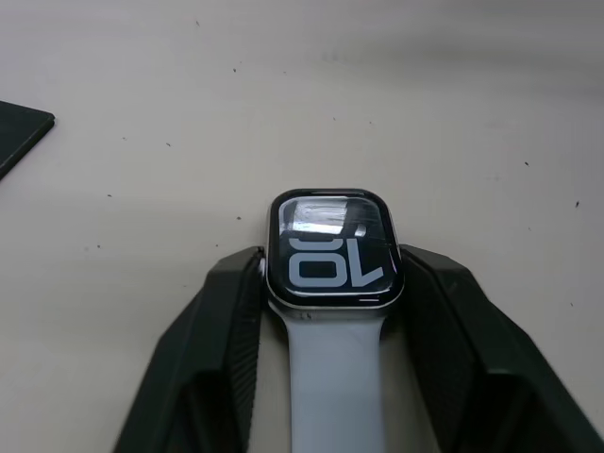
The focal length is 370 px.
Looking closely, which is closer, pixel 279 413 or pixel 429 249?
pixel 279 413

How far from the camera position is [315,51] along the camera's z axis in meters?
0.161

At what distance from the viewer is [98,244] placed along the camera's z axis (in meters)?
0.105

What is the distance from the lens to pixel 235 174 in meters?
0.121

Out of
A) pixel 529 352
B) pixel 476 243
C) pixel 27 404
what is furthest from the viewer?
pixel 476 243

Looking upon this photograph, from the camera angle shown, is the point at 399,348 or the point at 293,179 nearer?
the point at 399,348

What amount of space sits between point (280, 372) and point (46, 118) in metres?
0.121

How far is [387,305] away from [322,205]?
0.032 m

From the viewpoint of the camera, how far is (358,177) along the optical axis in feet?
0.404

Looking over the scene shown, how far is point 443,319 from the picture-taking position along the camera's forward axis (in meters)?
0.069

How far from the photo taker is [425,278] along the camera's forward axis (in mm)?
80

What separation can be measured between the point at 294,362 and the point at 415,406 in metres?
0.032

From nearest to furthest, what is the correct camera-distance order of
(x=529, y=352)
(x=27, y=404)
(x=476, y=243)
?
(x=529, y=352) < (x=27, y=404) < (x=476, y=243)

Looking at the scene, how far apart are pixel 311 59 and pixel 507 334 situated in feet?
0.441

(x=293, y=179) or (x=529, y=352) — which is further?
(x=293, y=179)

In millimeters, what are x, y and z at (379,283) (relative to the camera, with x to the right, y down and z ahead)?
(19, 14, 86)

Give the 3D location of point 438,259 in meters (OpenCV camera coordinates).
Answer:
(0.033, 0.008, 0.087)

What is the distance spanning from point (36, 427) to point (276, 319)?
57 mm

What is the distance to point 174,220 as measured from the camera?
11.1 centimetres

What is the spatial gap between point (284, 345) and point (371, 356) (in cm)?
2.1

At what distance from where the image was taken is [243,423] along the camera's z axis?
6.8 centimetres

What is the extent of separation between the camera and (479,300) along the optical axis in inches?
2.66

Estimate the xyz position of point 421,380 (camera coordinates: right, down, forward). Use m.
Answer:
(0.028, 0.036, 0.083)
